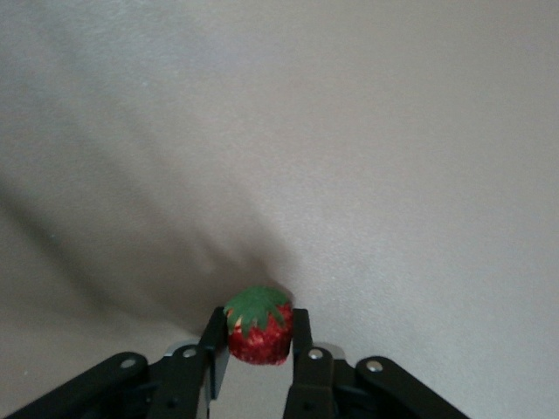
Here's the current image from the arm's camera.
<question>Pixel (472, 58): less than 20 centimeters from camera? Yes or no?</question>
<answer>Yes.</answer>
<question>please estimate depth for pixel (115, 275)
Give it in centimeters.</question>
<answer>13.8</answer>
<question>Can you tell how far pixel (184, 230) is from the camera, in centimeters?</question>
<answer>14.1</answer>
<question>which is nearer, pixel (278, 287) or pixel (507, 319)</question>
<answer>pixel (278, 287)</answer>
